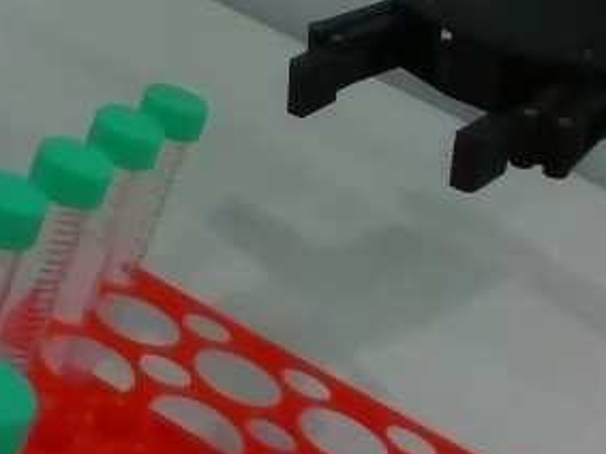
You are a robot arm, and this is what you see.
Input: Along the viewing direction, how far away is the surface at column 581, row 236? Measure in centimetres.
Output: About 83.2cm.
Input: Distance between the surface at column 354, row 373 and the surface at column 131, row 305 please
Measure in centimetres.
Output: About 14.6cm.
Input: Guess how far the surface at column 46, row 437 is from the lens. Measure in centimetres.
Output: About 35.2cm.
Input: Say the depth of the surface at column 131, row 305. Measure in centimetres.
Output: About 43.5cm.
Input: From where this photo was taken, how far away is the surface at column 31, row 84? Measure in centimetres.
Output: About 68.0cm.
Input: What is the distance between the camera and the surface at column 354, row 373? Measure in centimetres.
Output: About 55.4cm.
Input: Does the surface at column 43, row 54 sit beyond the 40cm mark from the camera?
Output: Yep.
